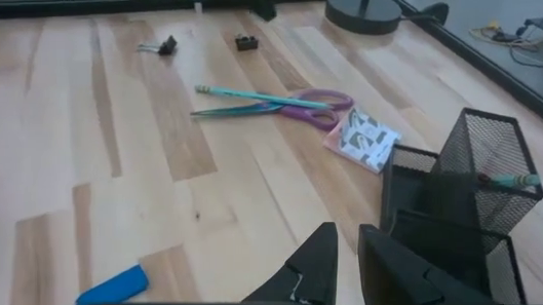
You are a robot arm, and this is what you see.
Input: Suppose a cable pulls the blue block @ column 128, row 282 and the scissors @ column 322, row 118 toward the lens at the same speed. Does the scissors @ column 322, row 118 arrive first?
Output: no
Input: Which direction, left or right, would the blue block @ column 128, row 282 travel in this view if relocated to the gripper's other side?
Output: right
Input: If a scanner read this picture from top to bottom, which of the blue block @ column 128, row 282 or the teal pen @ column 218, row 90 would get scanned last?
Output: the blue block
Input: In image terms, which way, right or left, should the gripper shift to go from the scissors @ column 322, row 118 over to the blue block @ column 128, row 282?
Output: left
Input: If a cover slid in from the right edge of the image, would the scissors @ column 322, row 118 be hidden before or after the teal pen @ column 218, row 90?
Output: before
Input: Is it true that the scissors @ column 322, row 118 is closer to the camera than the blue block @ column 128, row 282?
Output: no
